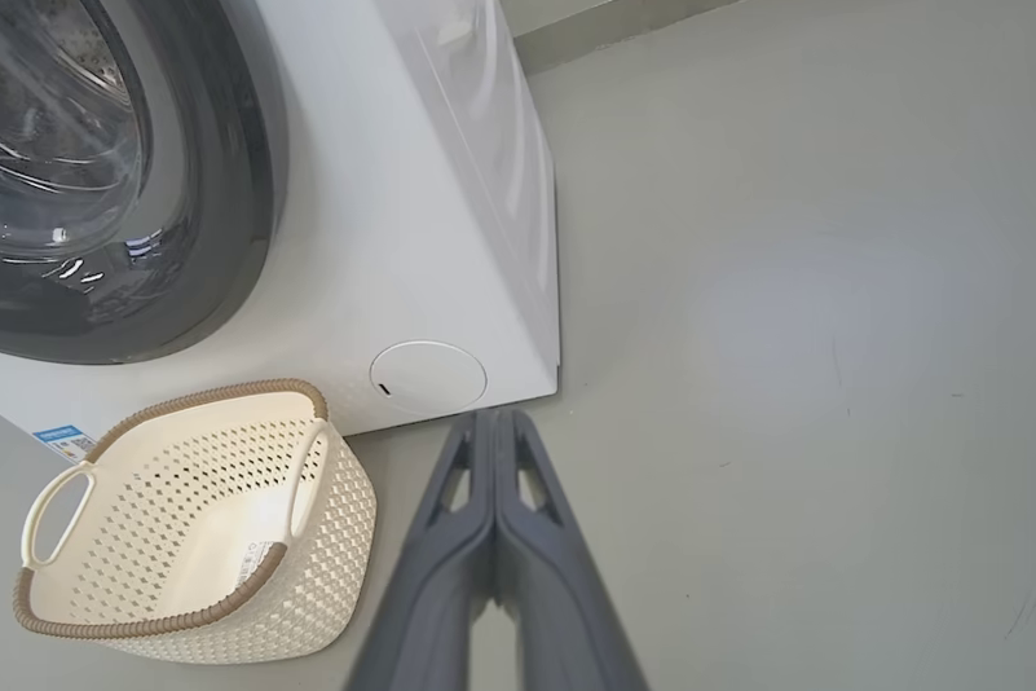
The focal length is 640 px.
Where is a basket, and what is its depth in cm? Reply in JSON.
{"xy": [206, 563], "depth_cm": 63.8}
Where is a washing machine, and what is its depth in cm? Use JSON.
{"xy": [96, 101], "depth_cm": 41.0}
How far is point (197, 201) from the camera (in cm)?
40.0
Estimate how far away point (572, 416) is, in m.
0.574
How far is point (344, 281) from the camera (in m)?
0.492
